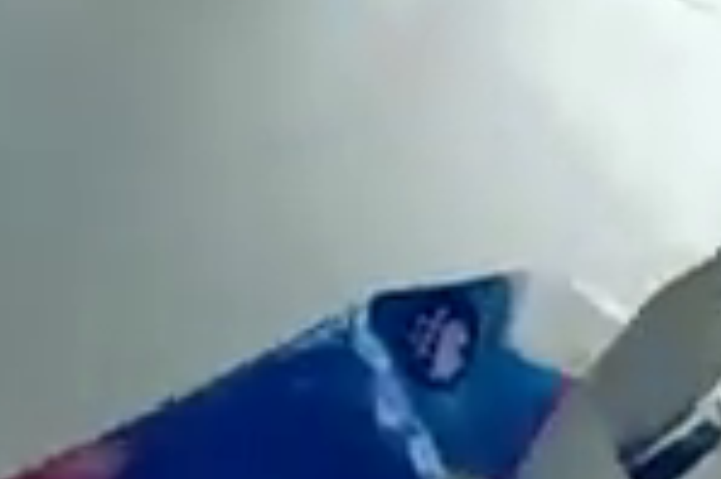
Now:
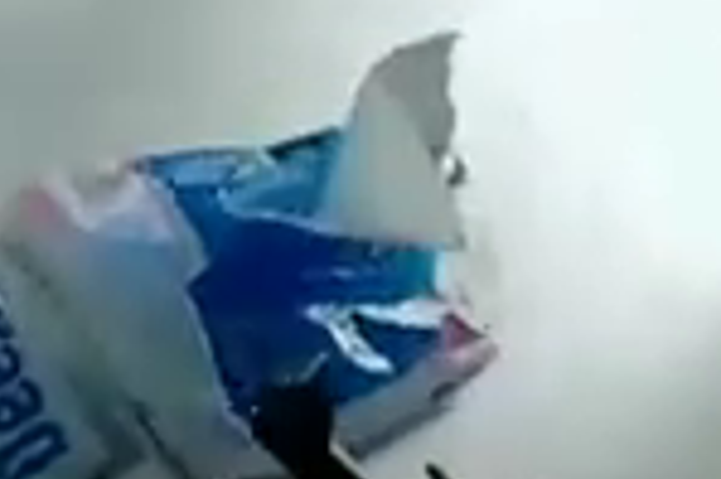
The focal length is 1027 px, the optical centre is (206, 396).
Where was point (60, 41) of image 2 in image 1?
[15, 213]
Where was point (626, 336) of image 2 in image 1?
out of view
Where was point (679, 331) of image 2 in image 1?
out of view
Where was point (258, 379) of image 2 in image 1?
out of view
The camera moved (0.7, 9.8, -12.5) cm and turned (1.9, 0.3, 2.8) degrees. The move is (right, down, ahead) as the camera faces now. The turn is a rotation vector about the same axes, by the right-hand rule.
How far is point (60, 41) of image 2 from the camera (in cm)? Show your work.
Same point in image 1: (15, 213)
Lens distortion: too large to triangulate
Depth by eye ≈ 35.6 cm
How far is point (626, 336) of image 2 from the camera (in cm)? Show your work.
Same point in image 1: out of view, so can't triangulate
Depth by eye ≈ 39.4 cm
